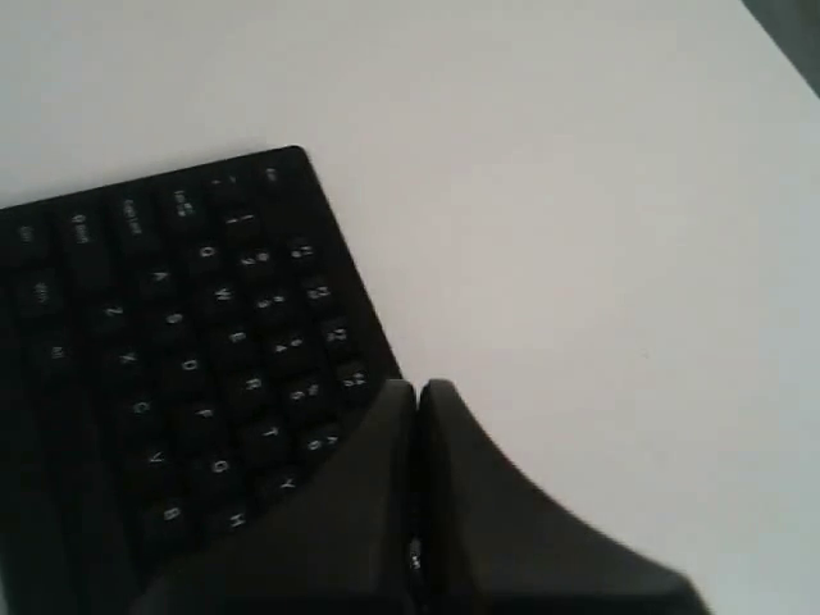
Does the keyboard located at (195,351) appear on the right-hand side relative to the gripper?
no
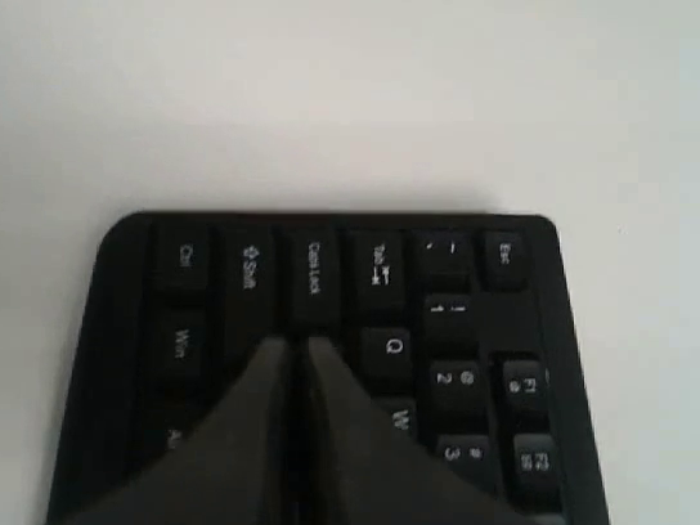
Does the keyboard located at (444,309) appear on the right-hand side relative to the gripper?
yes
